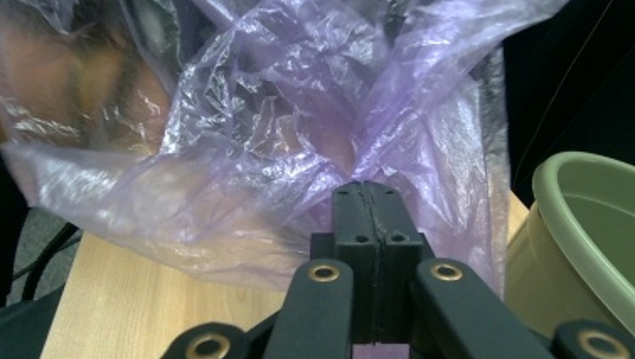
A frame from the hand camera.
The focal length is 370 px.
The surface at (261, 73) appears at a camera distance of 18 cm.
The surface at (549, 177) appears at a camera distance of 19 cm.
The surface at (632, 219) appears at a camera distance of 26 cm.
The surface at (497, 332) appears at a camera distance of 5 cm.
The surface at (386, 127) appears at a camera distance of 17 cm.
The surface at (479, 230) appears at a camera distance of 16 cm.
